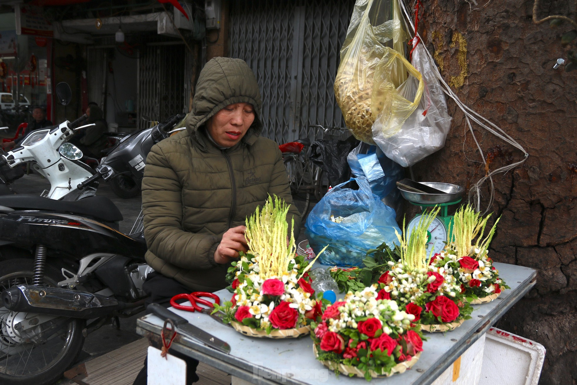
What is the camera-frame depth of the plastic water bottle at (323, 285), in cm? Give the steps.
Edge pixels: (314, 268), (334, 302)
Real size across the view ≈ 14.7 cm
Apparent size = √((334 − 314)² + (302 − 268)²) = 39 px
Focal length ≈ 470 px
Distance = focal length × real size / apparent size = 470 × 14.7 / 39 = 177.2 cm
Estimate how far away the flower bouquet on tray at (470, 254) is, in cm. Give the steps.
Edge pixels: (470, 205), (470, 303)
Real size across the view ≈ 37.2 cm
Apparent size = 303 − 205 = 98 px
Distance = focal length × real size / apparent size = 470 × 37.2 / 98 = 178.4 cm
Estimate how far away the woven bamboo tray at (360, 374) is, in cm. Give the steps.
Edge pixels: (314, 354), (416, 362)
Real size across the view ≈ 26.1 cm
Apparent size = √((416 − 314)² + (362 − 354)²) = 102 px
Distance = focal length × real size / apparent size = 470 × 26.1 / 102 = 120.3 cm
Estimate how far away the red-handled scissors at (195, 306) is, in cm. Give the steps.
Edge pixels: (170, 304), (228, 322)
Real size across the view ≈ 21.4 cm
Apparent size = √((228 − 170)² + (322 − 304)²) = 61 px
Distance = focal length × real size / apparent size = 470 × 21.4 / 61 = 164.9 cm
